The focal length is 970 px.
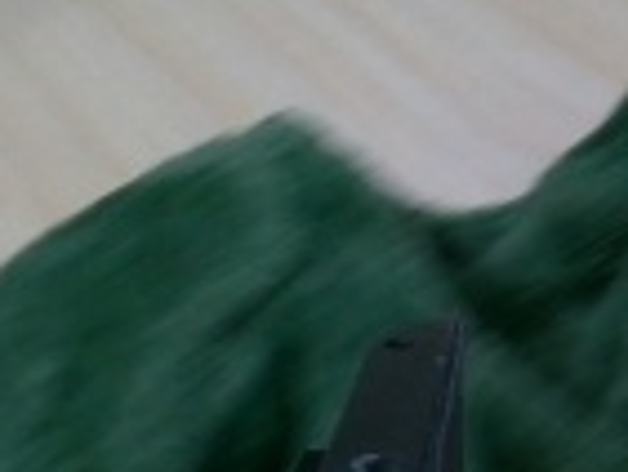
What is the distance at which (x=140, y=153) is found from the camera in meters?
0.282

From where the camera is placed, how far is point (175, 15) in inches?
12.48

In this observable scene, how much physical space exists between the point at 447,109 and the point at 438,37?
0.029 m

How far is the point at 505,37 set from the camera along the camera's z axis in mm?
280

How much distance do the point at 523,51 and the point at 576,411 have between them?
0.132 meters

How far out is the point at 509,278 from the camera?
196mm

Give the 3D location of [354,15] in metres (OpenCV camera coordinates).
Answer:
(0.013, -0.066, 0.300)

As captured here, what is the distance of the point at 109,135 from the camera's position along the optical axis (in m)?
0.289

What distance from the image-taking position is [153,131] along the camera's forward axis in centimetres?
28.7

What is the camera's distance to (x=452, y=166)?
25.4 cm

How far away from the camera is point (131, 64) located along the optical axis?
306 mm

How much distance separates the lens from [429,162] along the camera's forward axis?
0.256 meters

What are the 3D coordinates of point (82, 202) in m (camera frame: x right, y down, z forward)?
(-0.059, -0.008, 0.275)

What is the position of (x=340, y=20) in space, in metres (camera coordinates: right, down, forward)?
(0.009, -0.064, 0.299)
